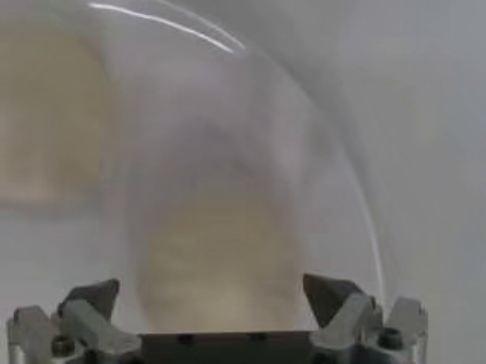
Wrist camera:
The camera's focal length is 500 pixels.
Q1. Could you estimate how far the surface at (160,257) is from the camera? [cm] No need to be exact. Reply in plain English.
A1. Close to 25 cm.

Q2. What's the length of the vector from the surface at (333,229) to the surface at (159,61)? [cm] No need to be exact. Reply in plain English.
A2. That's roughly 12 cm.

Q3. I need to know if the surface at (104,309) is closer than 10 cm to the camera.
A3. no

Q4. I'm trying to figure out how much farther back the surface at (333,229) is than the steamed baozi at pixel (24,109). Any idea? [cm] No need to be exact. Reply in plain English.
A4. About 4 cm further away.

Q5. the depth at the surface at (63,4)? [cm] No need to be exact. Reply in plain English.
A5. Its depth is about 23 cm.

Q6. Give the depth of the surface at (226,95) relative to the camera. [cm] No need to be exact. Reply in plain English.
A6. 26 cm.

